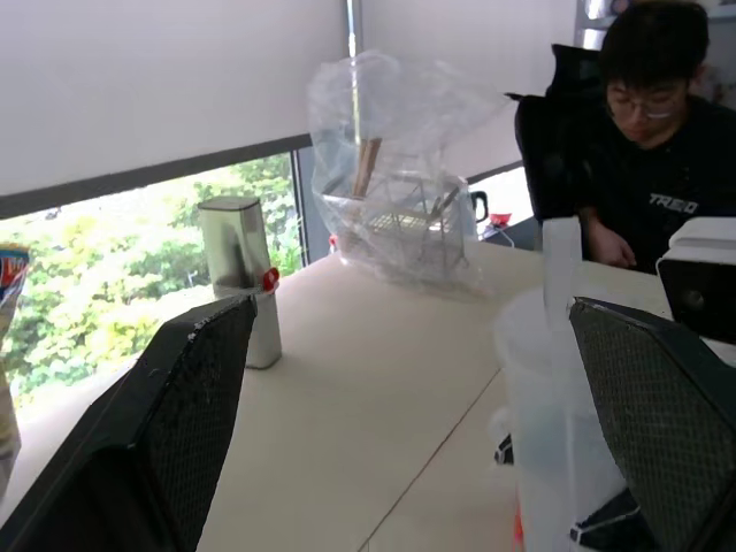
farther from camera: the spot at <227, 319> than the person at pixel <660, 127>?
No
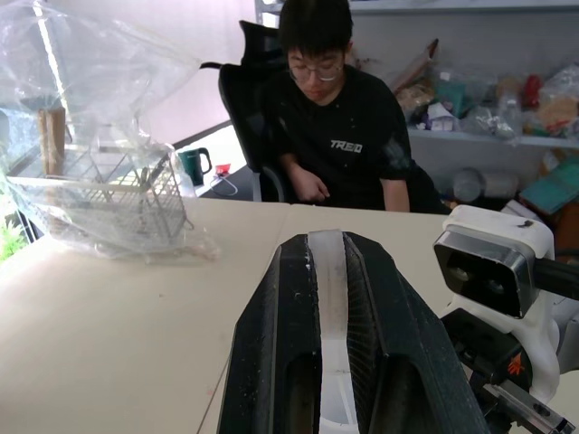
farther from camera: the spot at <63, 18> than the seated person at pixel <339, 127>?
No
